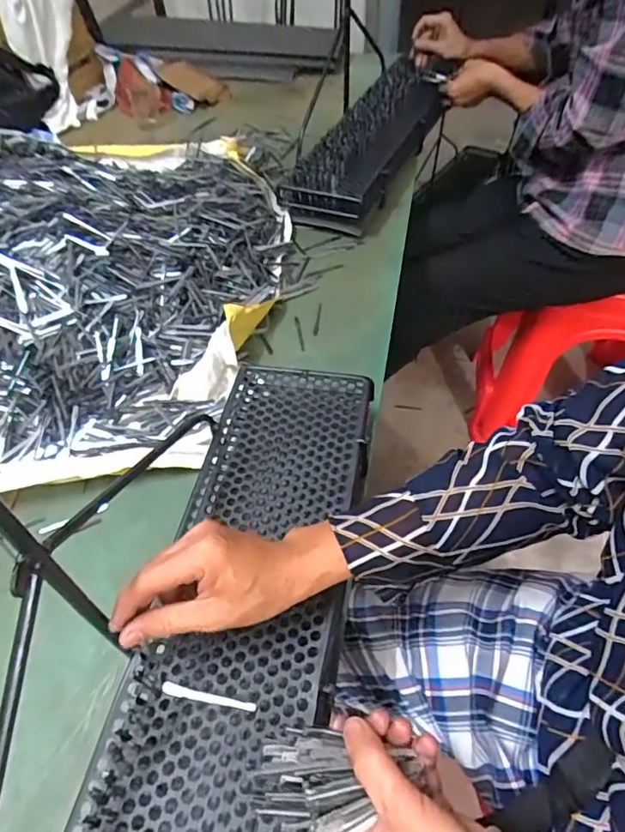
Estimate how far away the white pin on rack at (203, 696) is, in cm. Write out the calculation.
Edge pixels: (161, 686), (255, 711)
Physical size ≈ 6.9 cm
Size in the image = sqrt((255 - 161)^2 + (711 - 686)^2) = 97 px
Focal length ≈ 520 px
Distance = focal length * physical size / size in the image = 520 * 6.9 / 97 = 37.0 cm
